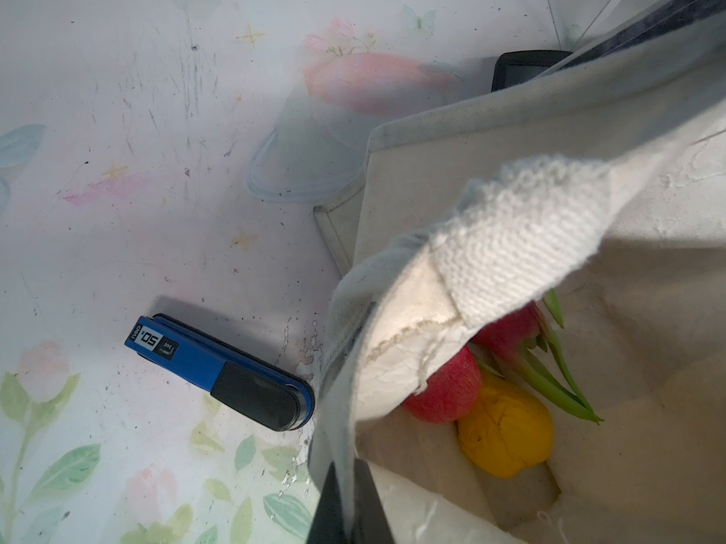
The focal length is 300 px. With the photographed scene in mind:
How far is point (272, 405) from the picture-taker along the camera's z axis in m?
0.204

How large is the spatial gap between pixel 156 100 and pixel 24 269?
0.186 meters

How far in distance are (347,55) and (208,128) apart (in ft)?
0.551

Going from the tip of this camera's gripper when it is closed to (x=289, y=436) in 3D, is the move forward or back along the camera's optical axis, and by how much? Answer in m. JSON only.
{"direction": "forward", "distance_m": 0.152}

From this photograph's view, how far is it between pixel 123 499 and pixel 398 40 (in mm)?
494

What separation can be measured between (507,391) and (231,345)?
21.6 centimetres

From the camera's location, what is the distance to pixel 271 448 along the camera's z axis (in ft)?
0.784

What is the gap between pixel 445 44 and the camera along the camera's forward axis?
0.378 m

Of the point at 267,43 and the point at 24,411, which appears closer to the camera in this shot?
the point at 24,411

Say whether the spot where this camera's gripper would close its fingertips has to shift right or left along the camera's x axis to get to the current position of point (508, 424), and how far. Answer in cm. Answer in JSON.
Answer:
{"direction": "right", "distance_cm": 9.7}

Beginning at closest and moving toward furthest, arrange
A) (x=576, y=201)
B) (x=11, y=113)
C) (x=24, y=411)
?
(x=576, y=201) → (x=24, y=411) → (x=11, y=113)

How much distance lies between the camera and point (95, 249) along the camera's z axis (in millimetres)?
262

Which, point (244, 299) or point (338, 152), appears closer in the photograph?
point (244, 299)

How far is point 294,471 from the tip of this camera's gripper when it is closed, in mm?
181

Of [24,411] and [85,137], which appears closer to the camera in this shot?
[24,411]

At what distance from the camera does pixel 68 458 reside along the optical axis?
0.219m

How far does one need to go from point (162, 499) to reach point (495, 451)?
250 millimetres

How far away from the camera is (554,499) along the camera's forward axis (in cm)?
22.2

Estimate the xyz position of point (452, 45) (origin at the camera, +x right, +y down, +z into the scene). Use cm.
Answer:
(10.3, -24.7, 37.9)

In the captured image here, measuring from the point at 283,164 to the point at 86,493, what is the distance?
1.000ft

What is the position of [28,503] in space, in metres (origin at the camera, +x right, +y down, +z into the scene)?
(-0.255, 0.164, 0.209)

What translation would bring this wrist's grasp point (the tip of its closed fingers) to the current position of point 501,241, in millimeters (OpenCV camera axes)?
(33, -62, -28)

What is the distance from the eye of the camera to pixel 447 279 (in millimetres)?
70

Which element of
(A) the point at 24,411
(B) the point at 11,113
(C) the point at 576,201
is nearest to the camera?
(C) the point at 576,201

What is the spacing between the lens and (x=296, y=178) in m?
0.305

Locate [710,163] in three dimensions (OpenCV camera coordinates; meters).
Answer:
(0.183, -0.053, 0.174)

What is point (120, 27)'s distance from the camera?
0.314m
